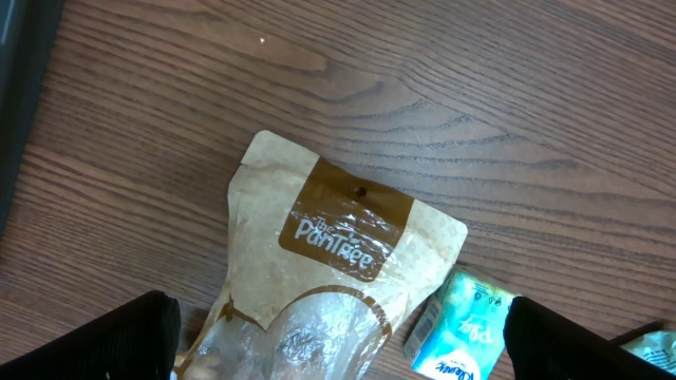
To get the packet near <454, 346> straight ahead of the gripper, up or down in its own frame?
down
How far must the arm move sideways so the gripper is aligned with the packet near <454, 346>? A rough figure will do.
8 cm right
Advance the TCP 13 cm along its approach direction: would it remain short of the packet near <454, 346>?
no
